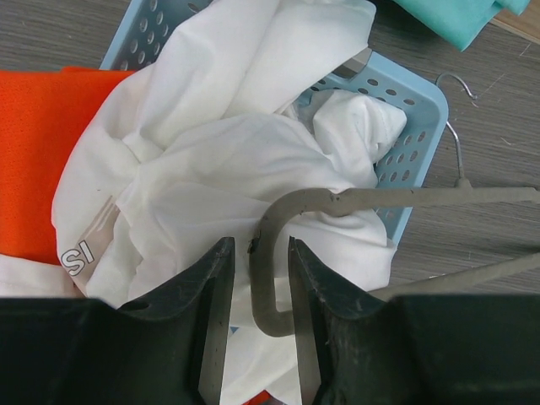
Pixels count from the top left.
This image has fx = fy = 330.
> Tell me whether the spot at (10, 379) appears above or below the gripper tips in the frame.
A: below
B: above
A
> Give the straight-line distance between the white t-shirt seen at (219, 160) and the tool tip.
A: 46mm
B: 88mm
A
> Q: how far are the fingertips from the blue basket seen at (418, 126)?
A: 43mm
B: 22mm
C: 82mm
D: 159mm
D
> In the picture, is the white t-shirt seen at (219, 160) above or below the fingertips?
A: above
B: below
A
